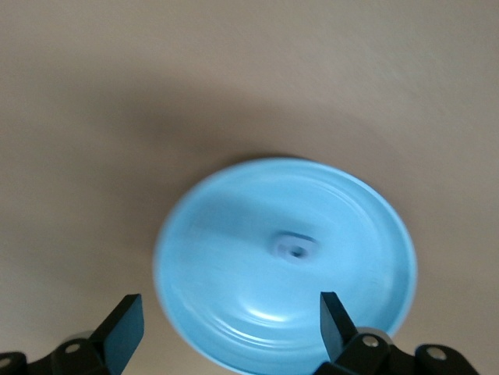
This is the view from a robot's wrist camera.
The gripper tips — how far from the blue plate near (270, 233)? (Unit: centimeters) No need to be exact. 9 cm away.
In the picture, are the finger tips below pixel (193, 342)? No.
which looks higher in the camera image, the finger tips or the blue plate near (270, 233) The blue plate near (270, 233) is higher in the camera image.
